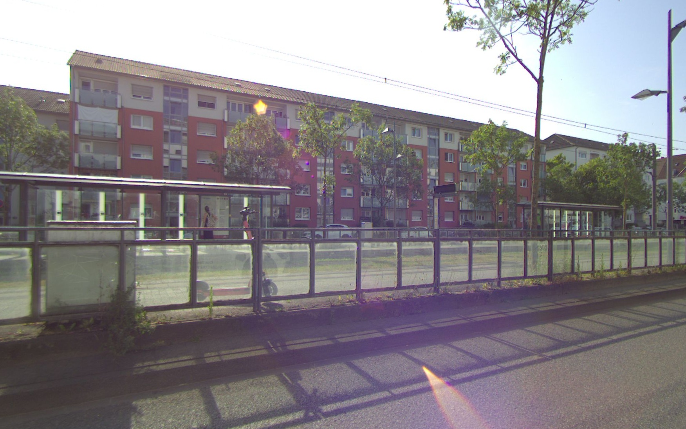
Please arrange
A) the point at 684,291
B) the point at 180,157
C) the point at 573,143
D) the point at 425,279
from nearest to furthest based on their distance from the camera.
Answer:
the point at 425,279 < the point at 684,291 < the point at 180,157 < the point at 573,143

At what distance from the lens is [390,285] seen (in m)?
5.57

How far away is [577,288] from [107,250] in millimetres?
7727

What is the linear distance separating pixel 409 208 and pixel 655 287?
42.4 m

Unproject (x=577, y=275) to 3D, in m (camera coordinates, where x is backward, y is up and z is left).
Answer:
(-7.72, -1.18, -4.69)

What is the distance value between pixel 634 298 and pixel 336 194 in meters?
38.3

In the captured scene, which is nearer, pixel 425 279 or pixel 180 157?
pixel 425 279

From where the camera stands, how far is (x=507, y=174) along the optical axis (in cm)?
6152

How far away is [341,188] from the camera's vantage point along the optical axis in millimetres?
45901

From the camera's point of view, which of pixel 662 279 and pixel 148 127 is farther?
pixel 148 127

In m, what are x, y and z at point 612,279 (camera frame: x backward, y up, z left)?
(-8.13, -1.33, -5.68)

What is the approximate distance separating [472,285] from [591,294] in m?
2.49

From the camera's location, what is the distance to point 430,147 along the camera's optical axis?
177 ft

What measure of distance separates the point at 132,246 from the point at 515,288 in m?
5.90

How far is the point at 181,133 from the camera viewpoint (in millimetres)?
39156

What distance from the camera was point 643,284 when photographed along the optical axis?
7.94 metres

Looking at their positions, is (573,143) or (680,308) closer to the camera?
(680,308)

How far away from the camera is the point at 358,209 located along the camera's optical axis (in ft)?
152

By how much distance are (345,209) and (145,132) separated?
22.2 meters

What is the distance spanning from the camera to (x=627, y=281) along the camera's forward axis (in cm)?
817

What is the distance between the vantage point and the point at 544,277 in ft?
23.9

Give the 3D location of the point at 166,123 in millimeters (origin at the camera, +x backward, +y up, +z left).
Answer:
(-36482, 8213, 16646)

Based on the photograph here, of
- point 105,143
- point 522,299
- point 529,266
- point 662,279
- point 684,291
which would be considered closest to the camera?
point 522,299
